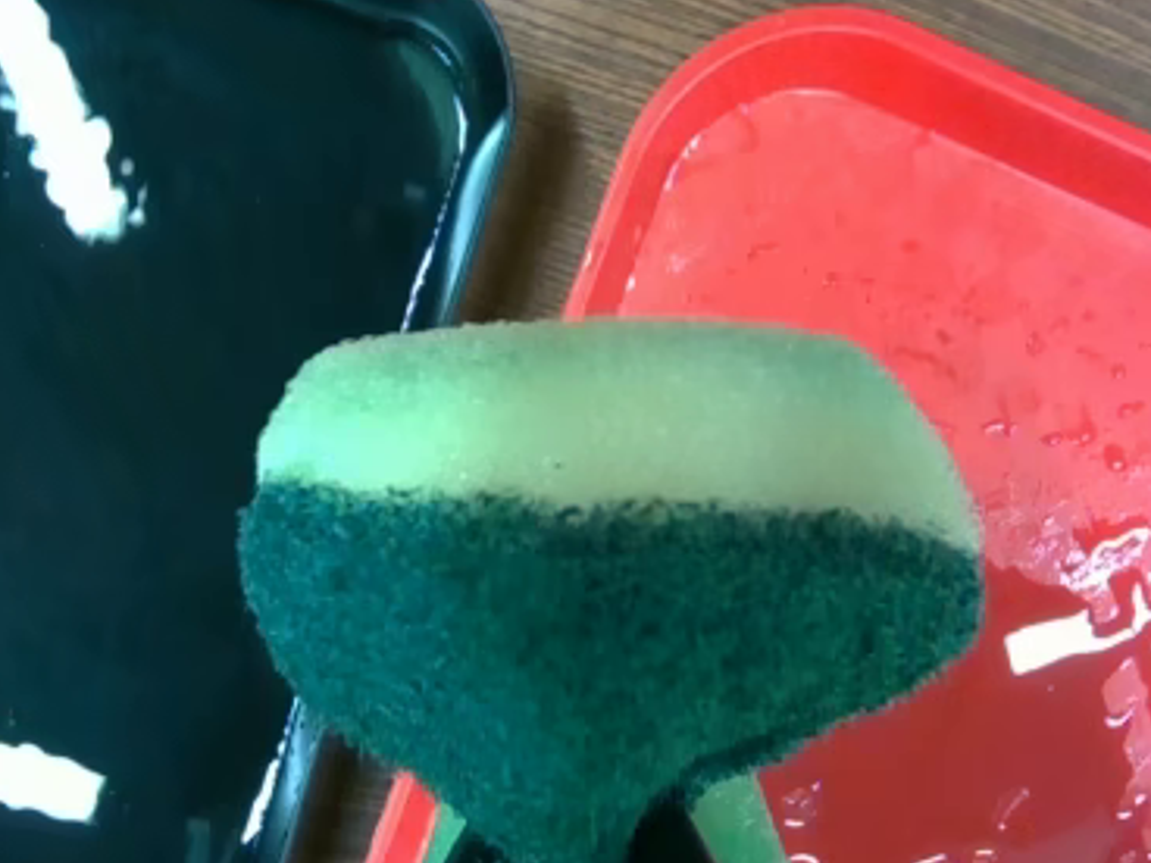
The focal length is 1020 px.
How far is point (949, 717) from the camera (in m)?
0.266
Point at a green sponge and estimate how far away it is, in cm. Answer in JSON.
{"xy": [608, 545], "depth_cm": 7.1}
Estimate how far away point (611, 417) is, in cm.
7.5
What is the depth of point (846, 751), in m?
0.265
